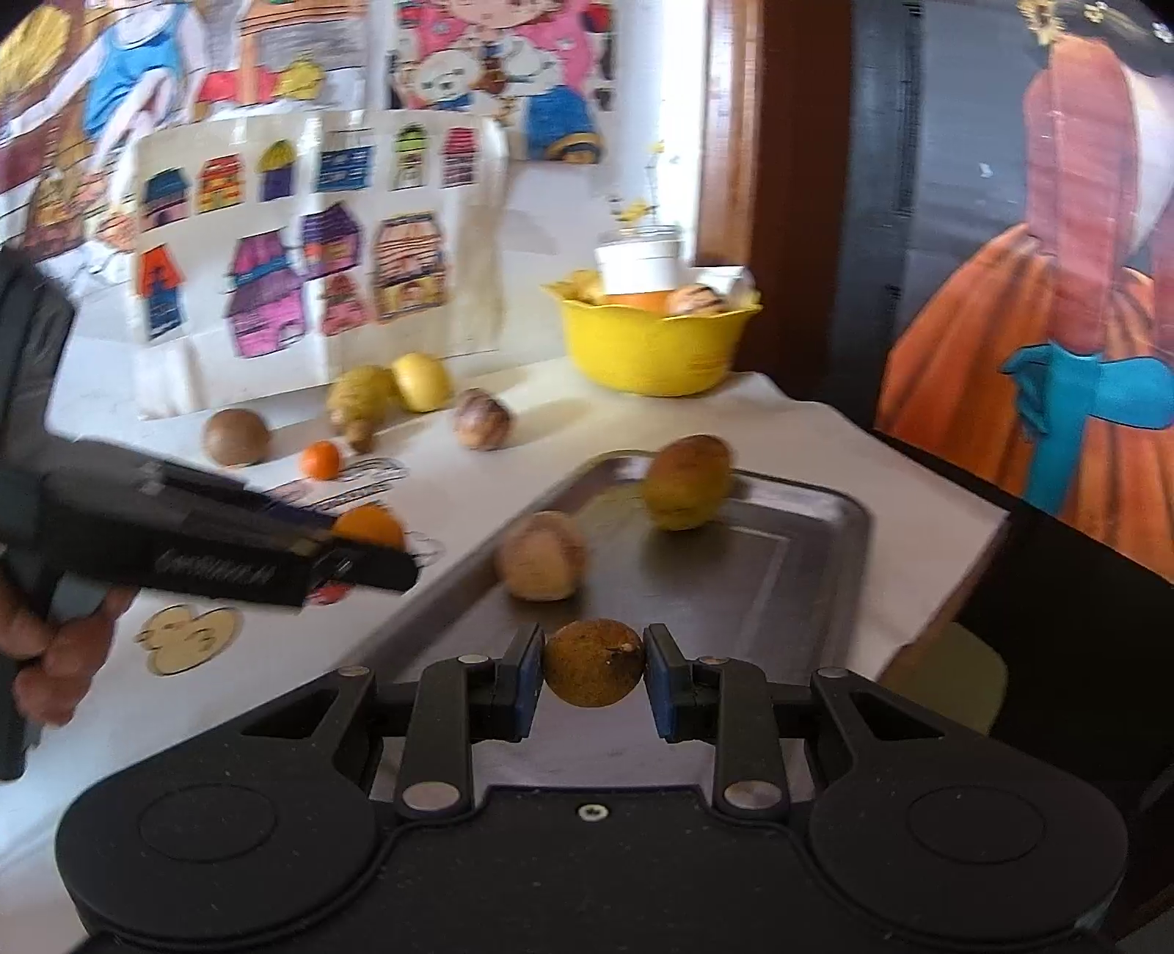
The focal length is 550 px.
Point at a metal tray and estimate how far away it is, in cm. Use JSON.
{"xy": [764, 588], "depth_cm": 28.7}
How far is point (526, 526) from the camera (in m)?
0.276
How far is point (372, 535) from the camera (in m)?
0.196
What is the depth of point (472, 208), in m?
0.470
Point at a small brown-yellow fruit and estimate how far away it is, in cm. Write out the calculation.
Location: (593, 660)
Edges: (590, 621), (596, 706)
Size in the image = sqrt((596 - 590)^2 + (706 - 621)^2) = 85 px
Actual size ≈ 2.0 cm
Depth = focal length * actual size / size in the image = 550 * 2.0 / 85 = 12.9 cm
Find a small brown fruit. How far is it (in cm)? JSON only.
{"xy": [234, 435], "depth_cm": 37.1}
